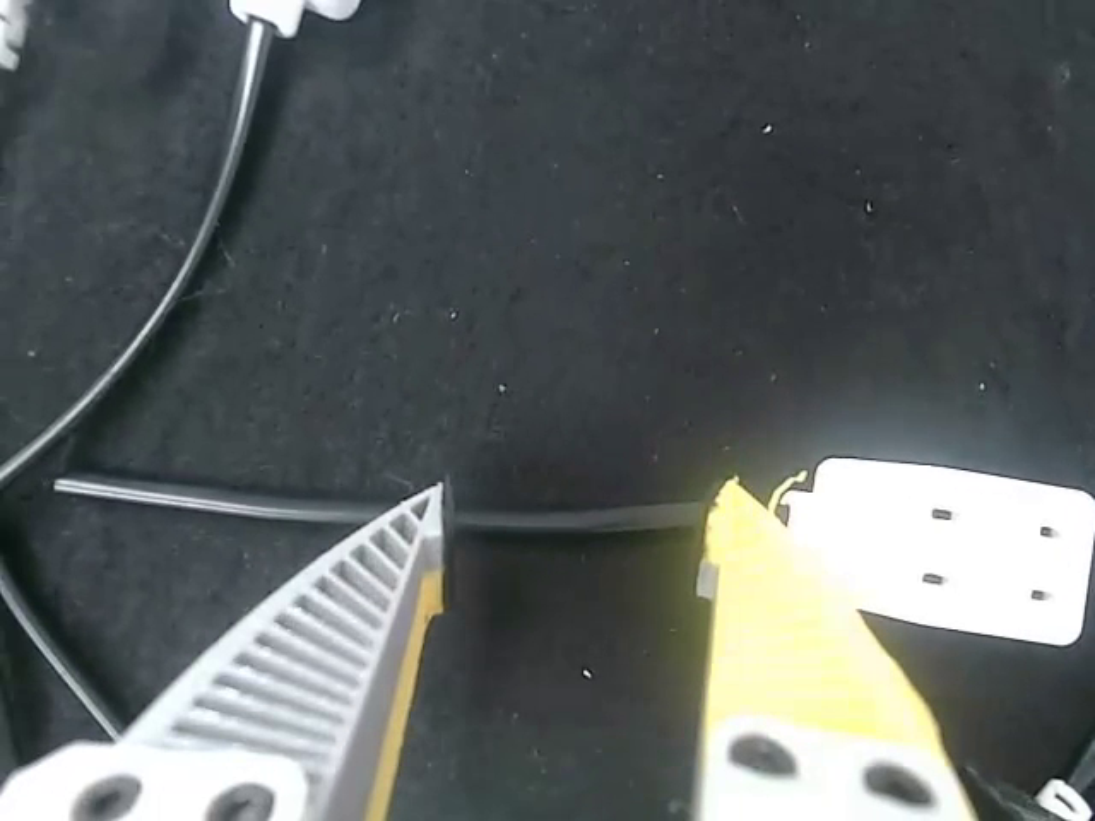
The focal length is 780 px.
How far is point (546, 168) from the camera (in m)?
0.16
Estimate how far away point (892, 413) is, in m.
0.17
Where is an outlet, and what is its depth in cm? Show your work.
Position in the image: (941, 549)
Opposite edges: (918, 625), (942, 466)
Span in pixels = √((942 − 918)² + (625 − 466)²) = 161 px
Actual span ≈ 3.0 cm
Distance = focal length × actual span ÷ span in pixels = 780 × 3.0 ÷ 161 = 14.5 cm
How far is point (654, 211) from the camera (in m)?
0.16
